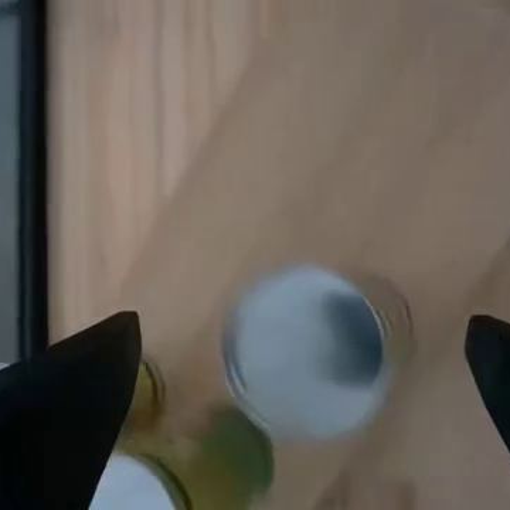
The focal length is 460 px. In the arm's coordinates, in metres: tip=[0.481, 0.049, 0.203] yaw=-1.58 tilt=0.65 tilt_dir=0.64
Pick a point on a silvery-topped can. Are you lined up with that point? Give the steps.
Silvery-topped can: at (319, 323)
Going straight down, the gripper lands at: (377, 337)
Offset right in the image ~ -0.022 m
Offset up in the image ~ 0.006 m
Image right, in the arm's axes = (cos(yaw), sin(yaw)) = (cos(-1.58), sin(-1.58)) = (-0.009, -1.000)
Image up, in the arm's axes = (-sin(yaw), cos(yaw)) = (1.000, -0.009)
Move = offset right * image right + offset up * image up = -0.022 * (-0.009, -1.000) + 0.006 * (1.000, -0.009) = (0.006, 0.022) m
Target = tip + move = (0.481, 0.049) + (0.006, 0.022) = (0.487, 0.071) m
Distance to move = sqrt(0.006**2 + 0.022**2) = 0.023 m
Lined up (within 0.02 m)? 0.023 >= 0.02, so no
